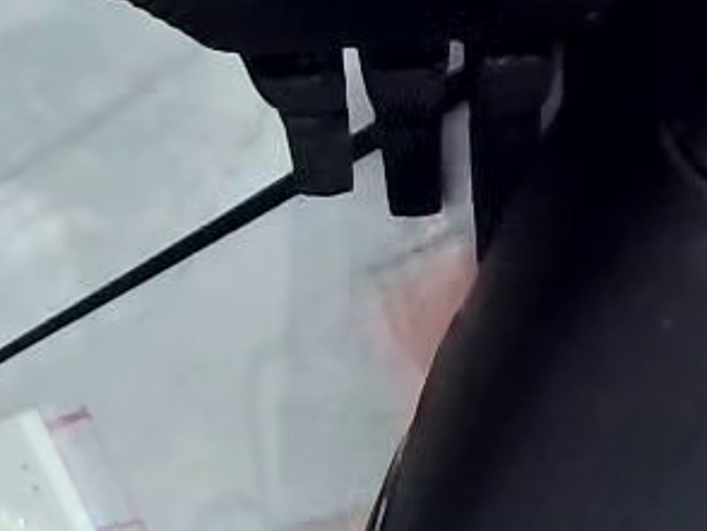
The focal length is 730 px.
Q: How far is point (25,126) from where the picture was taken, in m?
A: Approx. 0.344 m.
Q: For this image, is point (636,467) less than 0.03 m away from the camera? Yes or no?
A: No.
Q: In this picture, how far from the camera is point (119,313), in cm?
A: Approx. 34.1 cm.
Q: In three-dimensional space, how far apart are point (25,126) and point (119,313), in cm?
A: Approx. 9.3 cm.
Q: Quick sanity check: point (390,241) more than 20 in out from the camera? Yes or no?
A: No.
